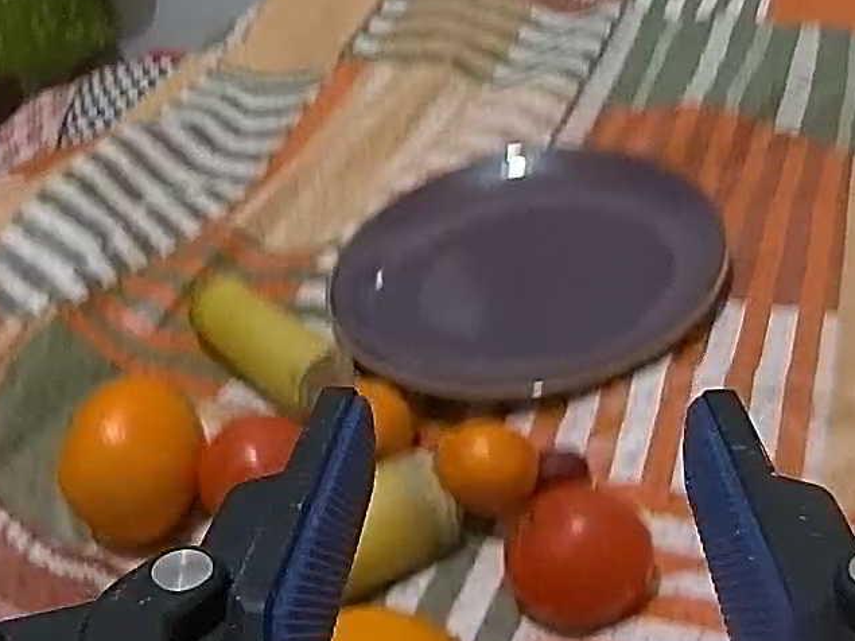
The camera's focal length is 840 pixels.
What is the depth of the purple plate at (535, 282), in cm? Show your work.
True span ≈ 19.1 cm
Opposite edges: (328, 307), (726, 243)
Apparent span = √((726 - 328)² + (307 - 243)²) = 403 px
Depth = focal length × true span / apparent span = 840 × 19.1 / 403 = 39.8 cm
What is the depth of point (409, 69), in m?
0.591
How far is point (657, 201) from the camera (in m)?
0.424
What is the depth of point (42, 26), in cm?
146.8
